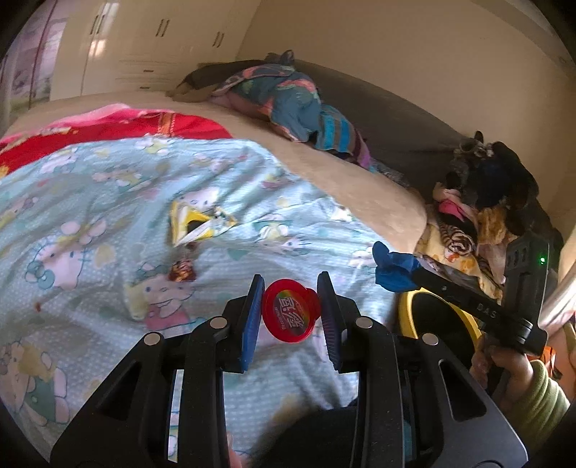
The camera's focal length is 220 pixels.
[request] The yellow wrapper at (196, 224) is how far from the camera?
[reply] 304 mm
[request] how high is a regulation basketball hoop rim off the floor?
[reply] 10 feet, about 3.05 m
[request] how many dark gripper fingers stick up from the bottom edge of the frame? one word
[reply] Two
[request] How far away does the blue cartoon-print blanket at (108, 202) sit from the point where this was shot?
[reply] 250 mm
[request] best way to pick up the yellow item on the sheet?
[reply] Pinch it lightly, avoid grabbing the sheet.
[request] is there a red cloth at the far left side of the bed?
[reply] Yes, there is.
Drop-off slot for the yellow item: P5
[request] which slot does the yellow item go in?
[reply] The yellow item goes in slot P5.
[request] Calculate the distance from the point at (418, 103) to the yellow wrapper at (196, 224).
[reply] 1969 mm
